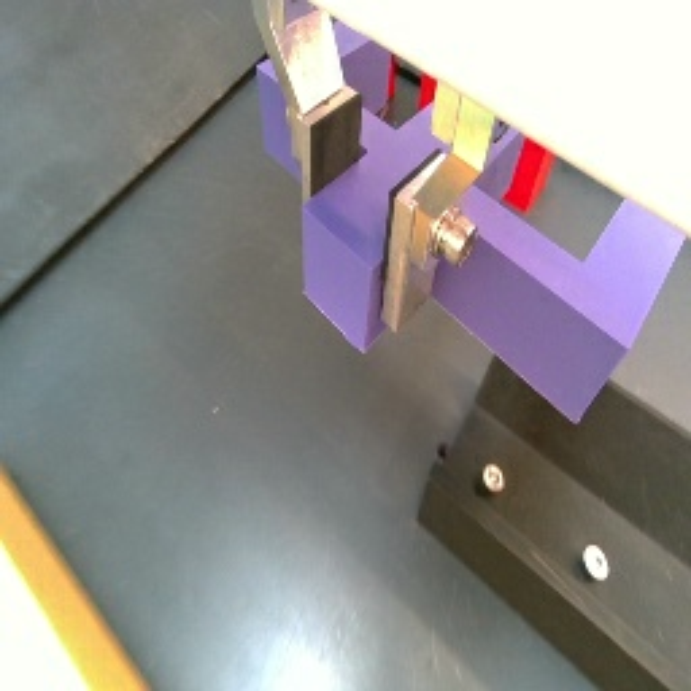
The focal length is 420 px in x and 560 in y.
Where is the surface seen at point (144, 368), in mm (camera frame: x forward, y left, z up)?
(258, 118, -9)

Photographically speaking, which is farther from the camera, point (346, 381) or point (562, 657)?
point (346, 381)

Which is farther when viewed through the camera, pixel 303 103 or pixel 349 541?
pixel 349 541

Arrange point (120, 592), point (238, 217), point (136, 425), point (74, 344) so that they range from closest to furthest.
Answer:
point (120, 592) < point (136, 425) < point (74, 344) < point (238, 217)

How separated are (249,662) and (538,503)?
0.485 ft

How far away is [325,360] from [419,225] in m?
0.141

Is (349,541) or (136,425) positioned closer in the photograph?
(349,541)

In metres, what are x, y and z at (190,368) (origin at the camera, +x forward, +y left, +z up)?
(0.256, 0.089, -0.009)

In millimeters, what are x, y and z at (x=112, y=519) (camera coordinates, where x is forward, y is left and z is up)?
(221, 119, -68)

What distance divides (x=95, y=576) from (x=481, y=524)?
0.611 feet

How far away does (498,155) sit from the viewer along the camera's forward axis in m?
0.178

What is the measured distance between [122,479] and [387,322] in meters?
0.168

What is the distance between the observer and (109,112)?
0.305 metres

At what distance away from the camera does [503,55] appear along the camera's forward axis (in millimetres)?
65

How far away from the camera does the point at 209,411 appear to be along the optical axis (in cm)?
24.3

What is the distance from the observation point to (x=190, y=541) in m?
0.214

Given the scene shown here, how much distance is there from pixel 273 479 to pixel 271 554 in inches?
1.15

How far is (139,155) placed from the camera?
1.042ft

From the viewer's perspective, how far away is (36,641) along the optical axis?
15.0 cm

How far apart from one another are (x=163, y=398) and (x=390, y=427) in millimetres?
133

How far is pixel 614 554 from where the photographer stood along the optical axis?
0.193 metres

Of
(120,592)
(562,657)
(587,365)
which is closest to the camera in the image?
(587,365)

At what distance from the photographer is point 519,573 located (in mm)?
166
